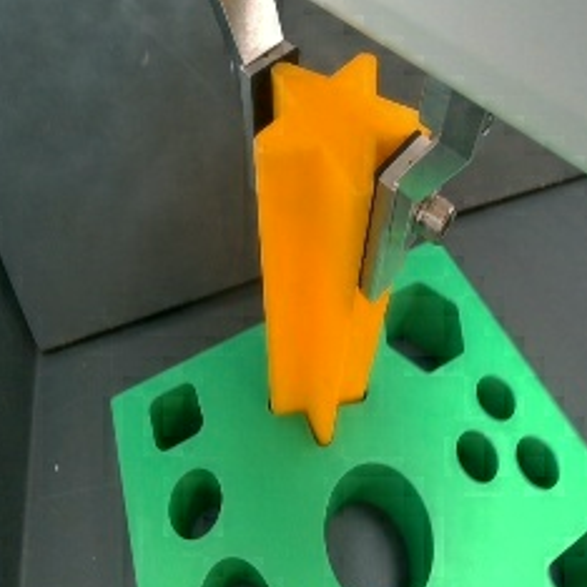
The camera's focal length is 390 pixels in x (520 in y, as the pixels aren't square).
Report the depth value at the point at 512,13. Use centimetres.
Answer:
~6.4 cm
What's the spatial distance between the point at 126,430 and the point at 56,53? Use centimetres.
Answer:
~20.1 cm
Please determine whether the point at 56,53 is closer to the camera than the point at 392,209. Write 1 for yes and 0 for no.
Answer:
0
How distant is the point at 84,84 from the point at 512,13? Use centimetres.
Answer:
~28.8 cm
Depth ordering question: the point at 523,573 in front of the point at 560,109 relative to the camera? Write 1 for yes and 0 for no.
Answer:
0
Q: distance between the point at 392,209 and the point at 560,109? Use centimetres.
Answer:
~4.8 cm
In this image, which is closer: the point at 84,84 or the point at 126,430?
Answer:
the point at 126,430
